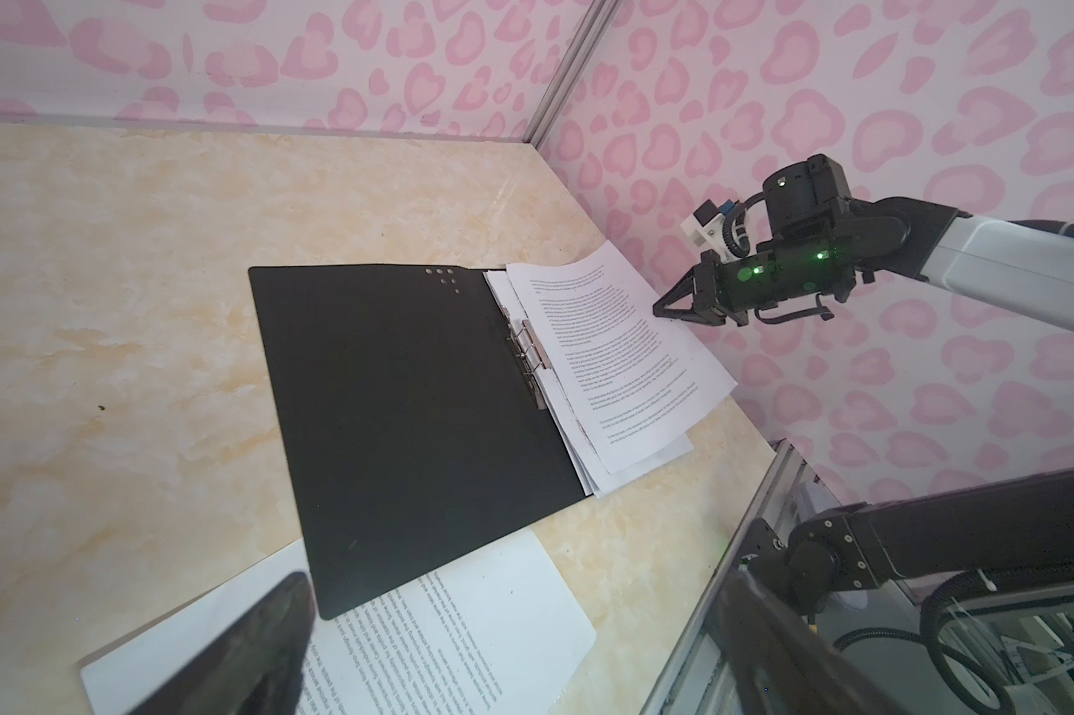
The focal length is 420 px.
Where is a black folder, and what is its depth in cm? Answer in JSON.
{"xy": [426, 450], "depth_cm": 39.6}
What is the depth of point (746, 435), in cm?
67.9
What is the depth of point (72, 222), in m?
0.356
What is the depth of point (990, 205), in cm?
51.5
